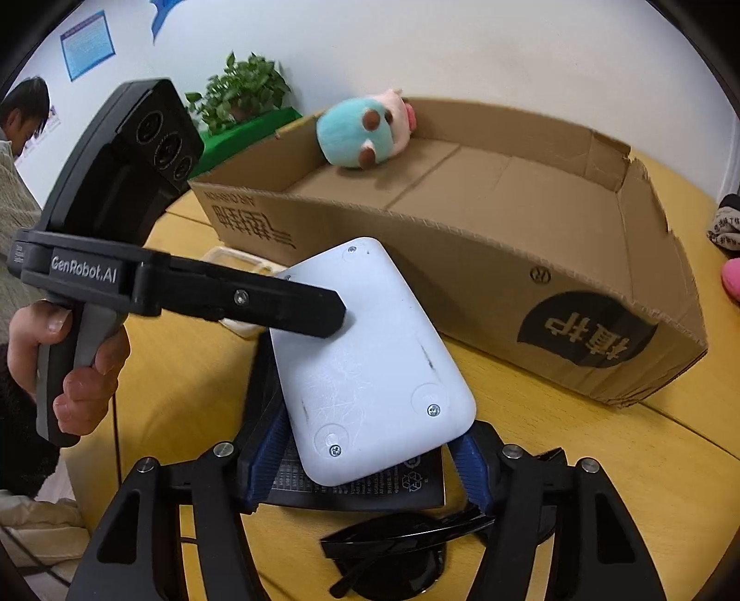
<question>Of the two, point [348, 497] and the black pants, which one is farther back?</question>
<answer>This photo doesn't show any black pants.</answer>
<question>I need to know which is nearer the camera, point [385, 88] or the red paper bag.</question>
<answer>This image doesn't seem to have a red paper bag in it.</answer>
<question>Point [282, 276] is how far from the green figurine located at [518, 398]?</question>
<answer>I can't spot any green figurine.</answer>
